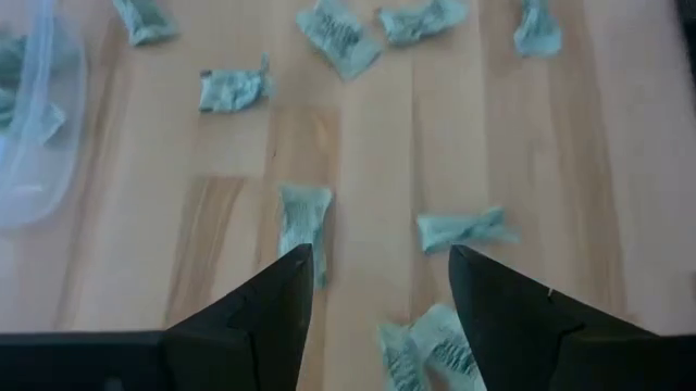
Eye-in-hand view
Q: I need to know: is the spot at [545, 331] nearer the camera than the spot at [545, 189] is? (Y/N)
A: Y
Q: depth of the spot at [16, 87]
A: 20.3 centimeters from the camera.
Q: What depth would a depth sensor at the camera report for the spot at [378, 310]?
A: 19.0 centimeters, roughly.
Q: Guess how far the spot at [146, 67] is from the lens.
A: It's 21.7 centimeters away.
